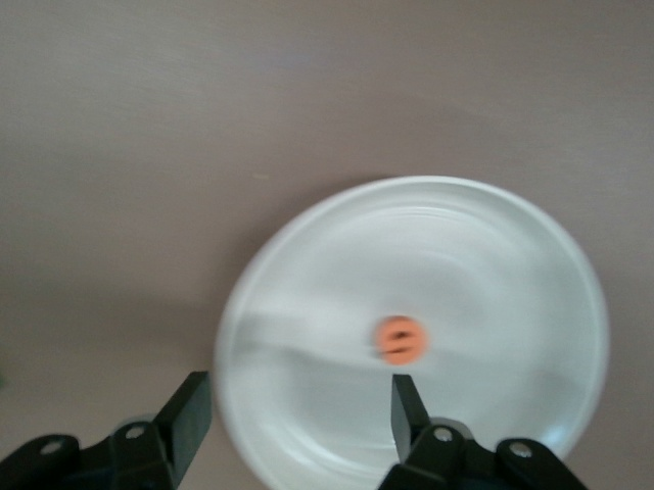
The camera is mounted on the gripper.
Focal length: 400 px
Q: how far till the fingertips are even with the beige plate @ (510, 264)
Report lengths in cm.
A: I'd say 4.9 cm.
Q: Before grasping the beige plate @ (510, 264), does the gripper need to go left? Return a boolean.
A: False
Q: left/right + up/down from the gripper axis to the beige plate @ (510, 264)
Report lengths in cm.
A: It's 10.7 cm to the right and 4.5 cm up in the gripper's frame.
